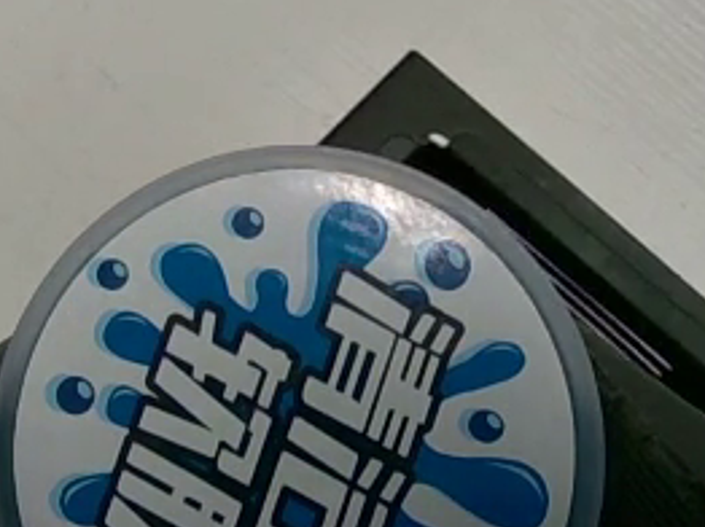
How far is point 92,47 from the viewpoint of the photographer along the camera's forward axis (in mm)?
363

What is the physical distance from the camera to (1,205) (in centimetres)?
35.5

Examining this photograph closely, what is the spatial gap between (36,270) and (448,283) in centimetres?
26.7

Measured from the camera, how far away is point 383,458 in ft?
0.335

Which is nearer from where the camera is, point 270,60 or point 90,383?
point 90,383

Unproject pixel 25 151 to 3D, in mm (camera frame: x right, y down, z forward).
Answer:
(-111, -38, 358)

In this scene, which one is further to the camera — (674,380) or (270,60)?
(270,60)

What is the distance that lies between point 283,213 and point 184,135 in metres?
0.250

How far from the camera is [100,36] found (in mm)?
363

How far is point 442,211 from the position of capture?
0.360 ft

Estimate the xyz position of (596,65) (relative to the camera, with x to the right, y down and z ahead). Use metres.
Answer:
(0.079, -0.064, 0.338)

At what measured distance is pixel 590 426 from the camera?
0.104m

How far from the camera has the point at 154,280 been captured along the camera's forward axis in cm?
10.7

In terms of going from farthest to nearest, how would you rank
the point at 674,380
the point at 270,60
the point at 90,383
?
the point at 270,60, the point at 674,380, the point at 90,383

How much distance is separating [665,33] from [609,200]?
59 millimetres

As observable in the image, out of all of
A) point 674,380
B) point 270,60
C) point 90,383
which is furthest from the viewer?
point 270,60

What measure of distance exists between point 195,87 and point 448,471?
0.272 m

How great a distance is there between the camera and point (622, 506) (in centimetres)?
10.2

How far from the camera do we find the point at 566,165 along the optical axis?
0.332 meters

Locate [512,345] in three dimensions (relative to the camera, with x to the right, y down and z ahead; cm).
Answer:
(1.6, 0.8, 10.6)

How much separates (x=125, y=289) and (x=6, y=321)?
0.256 metres

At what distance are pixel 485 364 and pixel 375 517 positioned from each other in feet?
0.060

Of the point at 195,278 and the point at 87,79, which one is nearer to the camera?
the point at 195,278
